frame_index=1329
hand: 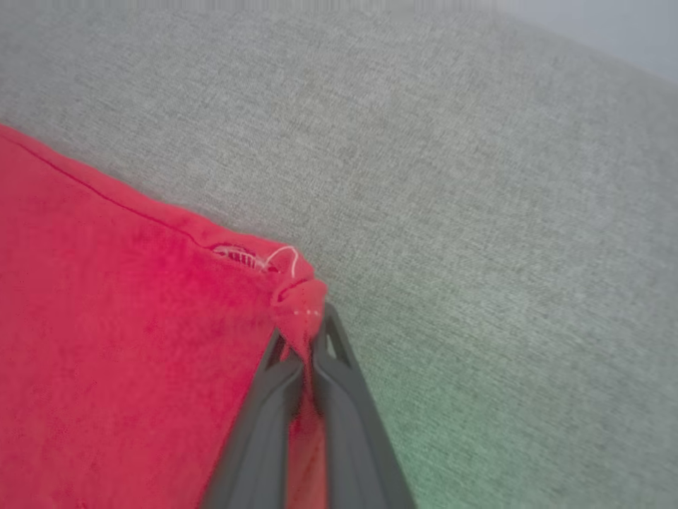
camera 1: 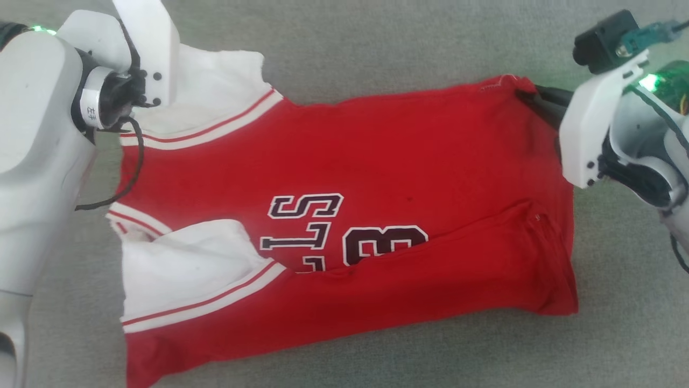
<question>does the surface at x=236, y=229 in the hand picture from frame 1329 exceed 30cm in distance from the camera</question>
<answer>No.</answer>
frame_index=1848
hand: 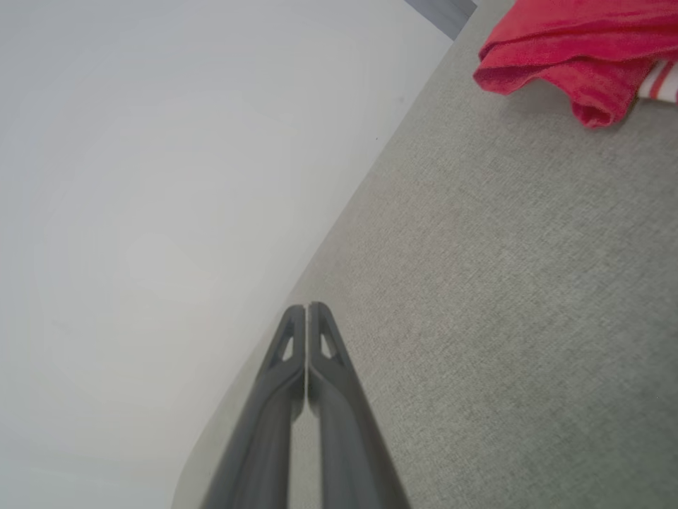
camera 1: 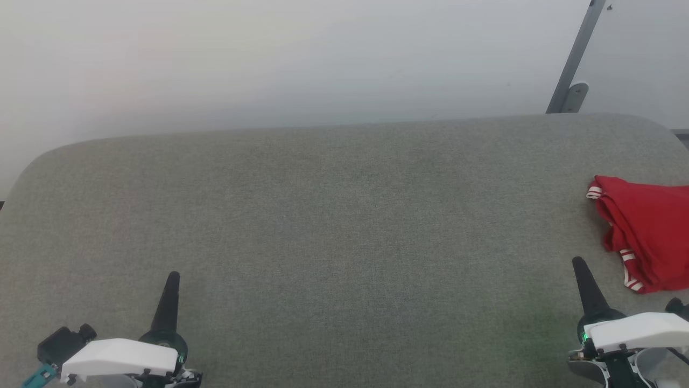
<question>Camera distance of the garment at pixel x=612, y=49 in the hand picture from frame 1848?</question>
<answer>Approximately 15.3cm.</answer>
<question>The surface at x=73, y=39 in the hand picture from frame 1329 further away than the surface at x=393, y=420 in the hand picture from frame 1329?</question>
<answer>Yes.</answer>
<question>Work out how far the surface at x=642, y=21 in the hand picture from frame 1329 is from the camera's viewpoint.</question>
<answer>Approximately 26.2cm.</answer>
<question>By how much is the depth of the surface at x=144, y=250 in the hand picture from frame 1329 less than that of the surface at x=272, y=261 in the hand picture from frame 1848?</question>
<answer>44.9cm.</answer>
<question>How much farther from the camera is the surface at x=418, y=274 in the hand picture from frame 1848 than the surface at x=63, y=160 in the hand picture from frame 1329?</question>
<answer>12.0cm.</answer>
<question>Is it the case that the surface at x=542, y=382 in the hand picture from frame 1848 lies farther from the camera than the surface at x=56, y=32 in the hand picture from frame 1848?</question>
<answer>No.</answer>
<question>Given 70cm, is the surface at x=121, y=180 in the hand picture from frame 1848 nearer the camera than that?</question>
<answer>Yes.</answer>
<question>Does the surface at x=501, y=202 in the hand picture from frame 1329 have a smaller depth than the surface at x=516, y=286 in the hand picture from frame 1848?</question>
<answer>Yes.</answer>
